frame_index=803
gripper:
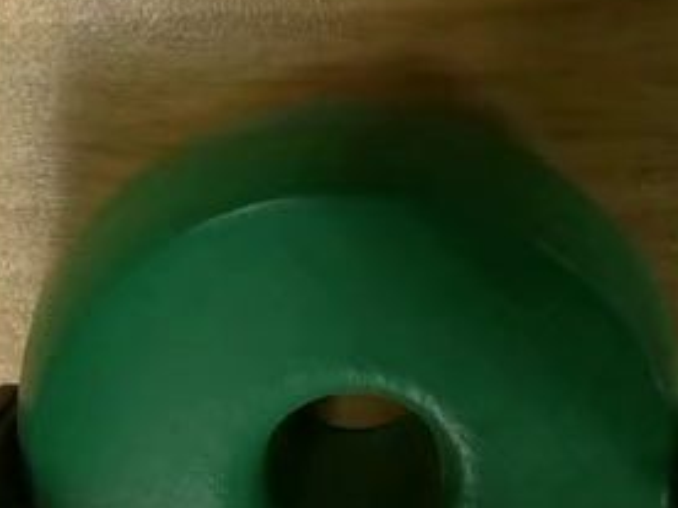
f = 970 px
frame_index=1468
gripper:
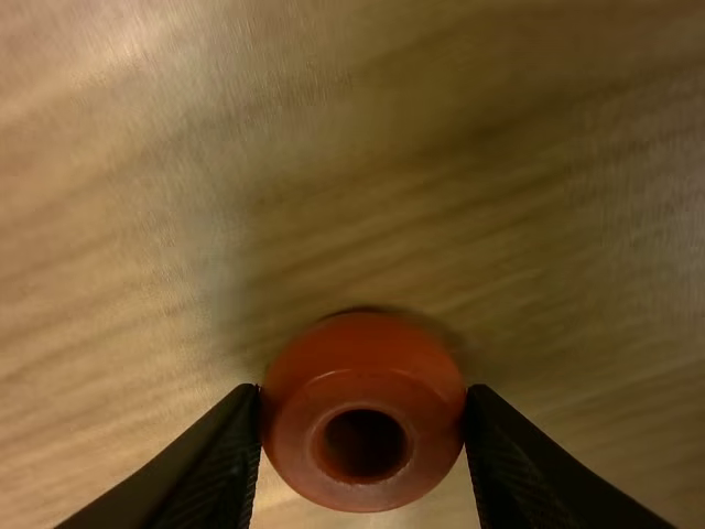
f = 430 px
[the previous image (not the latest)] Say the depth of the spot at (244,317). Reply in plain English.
7.3 cm or so.
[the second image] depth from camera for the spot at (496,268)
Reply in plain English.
Approximately 9.0 cm.
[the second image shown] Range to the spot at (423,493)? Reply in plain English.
The depth is 8.8 cm.
